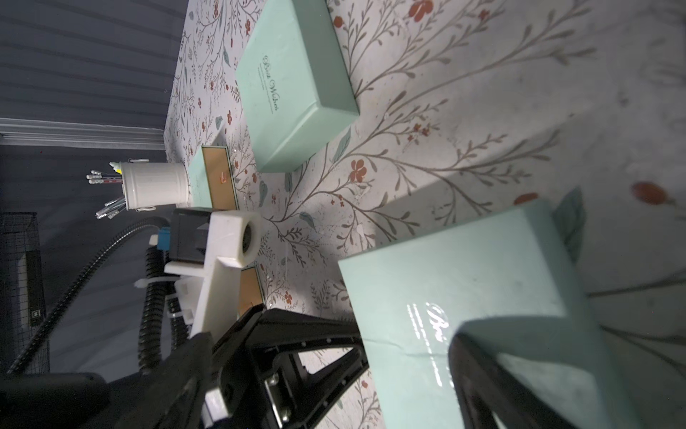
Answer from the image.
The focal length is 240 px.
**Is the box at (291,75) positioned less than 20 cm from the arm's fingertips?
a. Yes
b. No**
a.

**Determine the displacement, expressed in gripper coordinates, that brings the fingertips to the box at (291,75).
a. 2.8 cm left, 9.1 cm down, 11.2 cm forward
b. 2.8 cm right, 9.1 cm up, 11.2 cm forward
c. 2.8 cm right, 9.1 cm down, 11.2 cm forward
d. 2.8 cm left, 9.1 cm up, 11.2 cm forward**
d.

